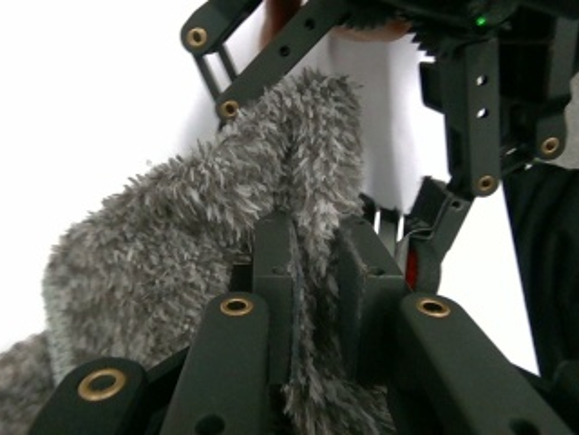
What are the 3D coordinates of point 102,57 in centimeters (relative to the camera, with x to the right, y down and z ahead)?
(-9.0, -7.7, 18.3)

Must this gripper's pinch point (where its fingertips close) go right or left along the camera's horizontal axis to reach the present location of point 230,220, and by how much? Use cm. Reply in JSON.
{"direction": "left", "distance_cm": 2.1}

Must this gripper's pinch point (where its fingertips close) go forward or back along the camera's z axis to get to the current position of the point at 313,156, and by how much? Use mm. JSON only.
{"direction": "back", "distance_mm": 20}

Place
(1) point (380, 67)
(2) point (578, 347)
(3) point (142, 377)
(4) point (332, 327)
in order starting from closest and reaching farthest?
(3) point (142, 377)
(4) point (332, 327)
(1) point (380, 67)
(2) point (578, 347)

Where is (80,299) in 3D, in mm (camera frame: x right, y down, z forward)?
(-53, 21, 96)

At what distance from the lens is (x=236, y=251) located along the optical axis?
0.097 m

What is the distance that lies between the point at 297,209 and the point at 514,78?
0.290 feet

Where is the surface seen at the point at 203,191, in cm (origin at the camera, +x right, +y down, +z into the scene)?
(-2.1, -0.6, 9.5)

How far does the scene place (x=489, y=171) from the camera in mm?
130

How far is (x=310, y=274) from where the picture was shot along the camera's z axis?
89 mm

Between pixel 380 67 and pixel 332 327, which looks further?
pixel 380 67

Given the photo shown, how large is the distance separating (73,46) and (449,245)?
0.190m

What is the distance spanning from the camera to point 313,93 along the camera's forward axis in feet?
0.325

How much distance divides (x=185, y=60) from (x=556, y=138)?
0.159 m

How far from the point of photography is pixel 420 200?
151 mm

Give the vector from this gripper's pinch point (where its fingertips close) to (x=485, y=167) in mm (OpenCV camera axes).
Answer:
(58, -23, 17)

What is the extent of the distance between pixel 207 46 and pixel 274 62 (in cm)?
2.7

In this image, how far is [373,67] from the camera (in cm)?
21.0

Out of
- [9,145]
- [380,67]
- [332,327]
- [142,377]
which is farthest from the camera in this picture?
[380,67]

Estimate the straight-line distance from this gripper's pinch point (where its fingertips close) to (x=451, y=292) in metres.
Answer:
0.091

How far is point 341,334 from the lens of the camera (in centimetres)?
8.4

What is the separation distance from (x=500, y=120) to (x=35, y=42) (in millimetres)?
203

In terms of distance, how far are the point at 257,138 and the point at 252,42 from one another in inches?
4.91

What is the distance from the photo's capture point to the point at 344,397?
0.263 ft

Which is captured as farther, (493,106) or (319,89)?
(493,106)

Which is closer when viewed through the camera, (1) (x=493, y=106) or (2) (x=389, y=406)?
(2) (x=389, y=406)

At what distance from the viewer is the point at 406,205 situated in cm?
18.3
